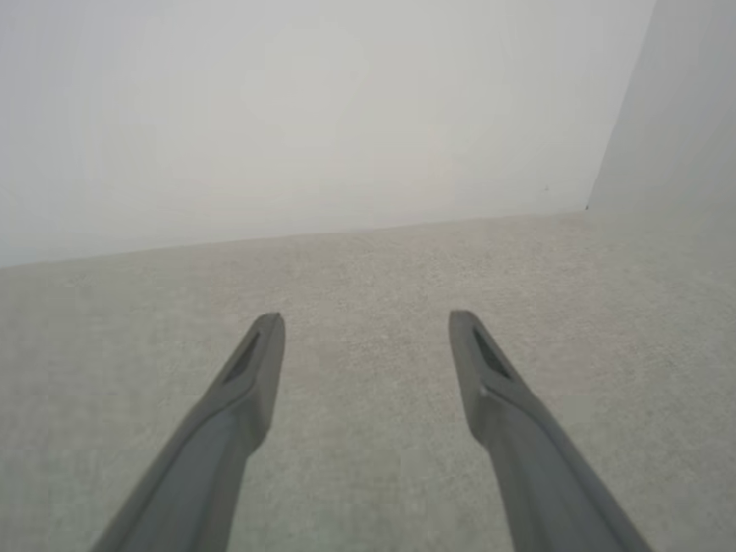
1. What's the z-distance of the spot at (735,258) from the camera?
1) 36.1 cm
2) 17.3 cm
1)
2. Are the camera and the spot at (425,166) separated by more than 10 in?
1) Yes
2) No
1)
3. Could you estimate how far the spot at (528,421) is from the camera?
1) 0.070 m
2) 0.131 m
1)
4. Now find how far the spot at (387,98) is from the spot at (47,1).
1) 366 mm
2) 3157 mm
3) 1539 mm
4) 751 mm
1)
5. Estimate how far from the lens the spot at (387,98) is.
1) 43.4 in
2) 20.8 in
2)
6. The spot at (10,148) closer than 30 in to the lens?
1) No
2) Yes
2)
